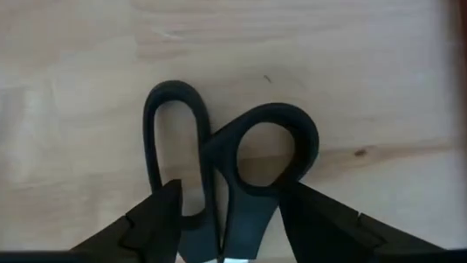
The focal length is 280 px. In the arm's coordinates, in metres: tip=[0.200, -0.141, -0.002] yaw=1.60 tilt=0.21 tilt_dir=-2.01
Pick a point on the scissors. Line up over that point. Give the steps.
Scissors: pixel (248, 224)
Going straight down, the gripper lands at: (230, 179)
Error right in the image ≈ 0.007 m
Error up in the image ≈ -0.019 m
Image right, in the arm's axes = (cos(yaw), sin(yaw)) = (cos(1.60), sin(1.60)) = (-0.029, 1.000)
Image up, in the arm's axes = (-sin(yaw), cos(yaw)) = (-1.000, -0.029)
Move = error right × image right + error up × image up = 0.007 × (-0.029, 1.000) + (-0.019) × (-1.000, -0.029) = (0.019, 0.008) m
Target = tip + move = (0.200, -0.141) + (0.019, 0.008) = (0.219, -0.133) m
Distance to move = √(0.019² + 0.008²) = 0.021 m
Lined up to begin with (within 0.02 m)? 0.021 ≥ 0.02, so no
